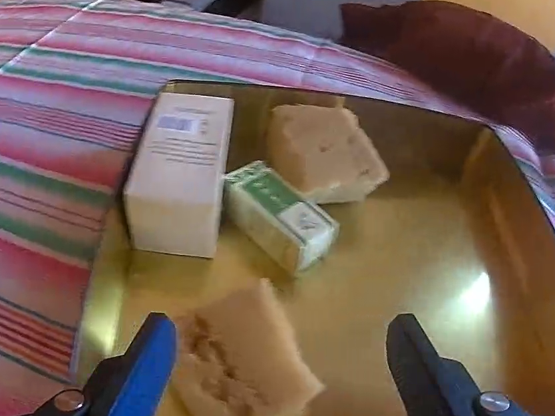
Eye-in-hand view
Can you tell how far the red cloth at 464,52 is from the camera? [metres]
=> 0.415 metres
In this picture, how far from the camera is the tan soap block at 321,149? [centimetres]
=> 26.7 centimetres
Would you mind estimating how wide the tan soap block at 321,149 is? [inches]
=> 2.9 inches
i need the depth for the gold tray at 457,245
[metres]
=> 0.285 metres
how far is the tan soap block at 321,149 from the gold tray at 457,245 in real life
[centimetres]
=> 12.5 centimetres
